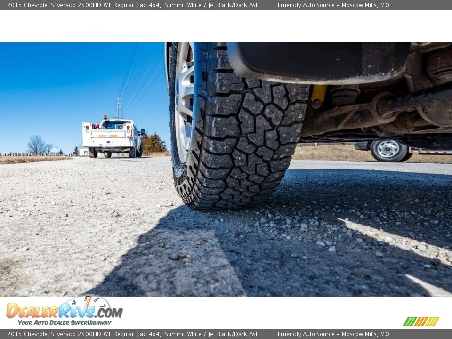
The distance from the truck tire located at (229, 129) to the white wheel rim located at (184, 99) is 11.5 inches.
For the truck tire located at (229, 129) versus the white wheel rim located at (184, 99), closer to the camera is the truck tire.
